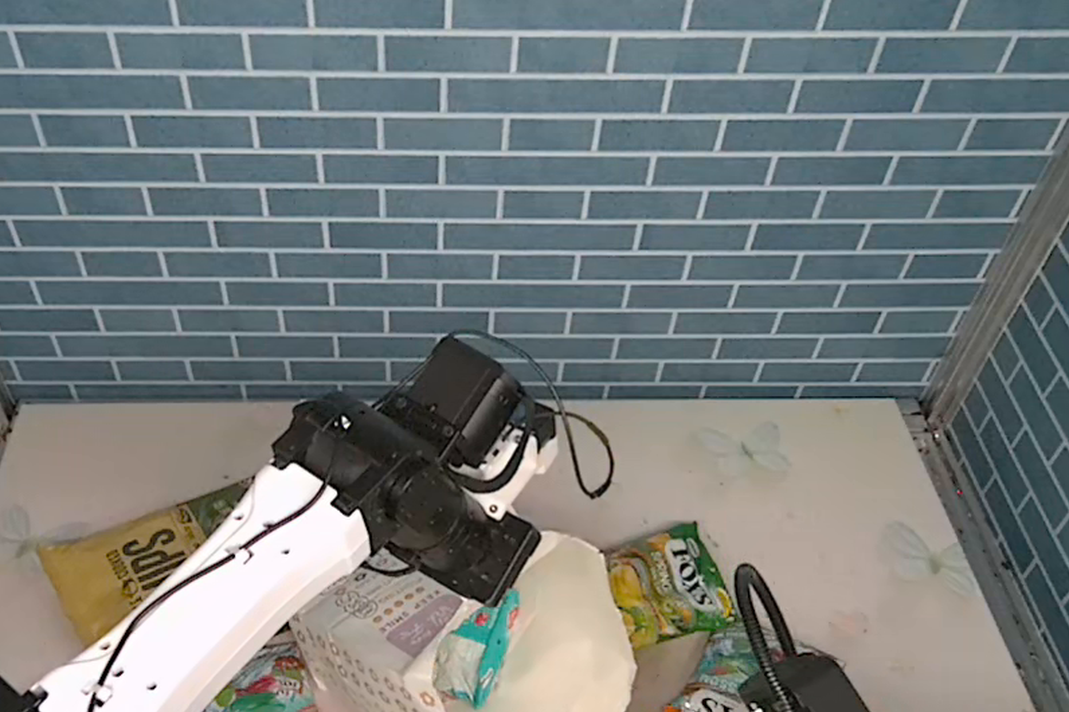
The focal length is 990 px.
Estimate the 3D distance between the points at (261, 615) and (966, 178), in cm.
91.9
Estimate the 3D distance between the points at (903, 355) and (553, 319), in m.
0.445
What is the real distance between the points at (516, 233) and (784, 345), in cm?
37.8
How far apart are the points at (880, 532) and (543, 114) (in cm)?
59.5
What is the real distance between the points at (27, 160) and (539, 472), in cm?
65.6
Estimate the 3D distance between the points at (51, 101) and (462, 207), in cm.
42.0
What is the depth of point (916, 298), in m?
1.153
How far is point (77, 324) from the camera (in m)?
1.178
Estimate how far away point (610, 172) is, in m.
1.022
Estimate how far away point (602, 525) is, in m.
1.135
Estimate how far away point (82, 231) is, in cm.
107.8
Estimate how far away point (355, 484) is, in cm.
52.5
